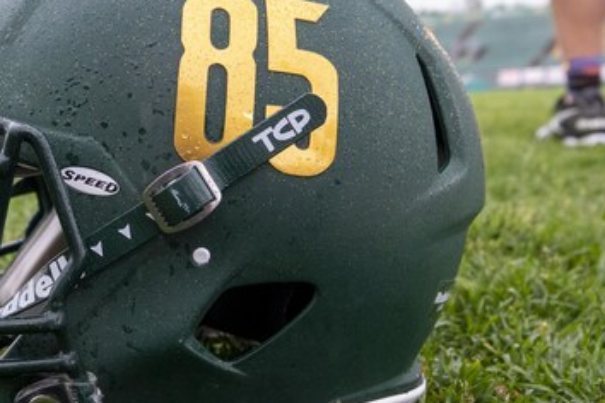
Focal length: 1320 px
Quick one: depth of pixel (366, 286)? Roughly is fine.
648 mm or so.
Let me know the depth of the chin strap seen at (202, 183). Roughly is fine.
I'd say 607 mm.
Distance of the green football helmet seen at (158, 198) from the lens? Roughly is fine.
Roughly 607 mm.
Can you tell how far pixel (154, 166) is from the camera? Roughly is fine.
Roughly 617 mm from the viewpoint.
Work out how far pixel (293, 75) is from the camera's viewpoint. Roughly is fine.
Close to 628 mm.
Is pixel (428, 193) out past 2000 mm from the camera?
No
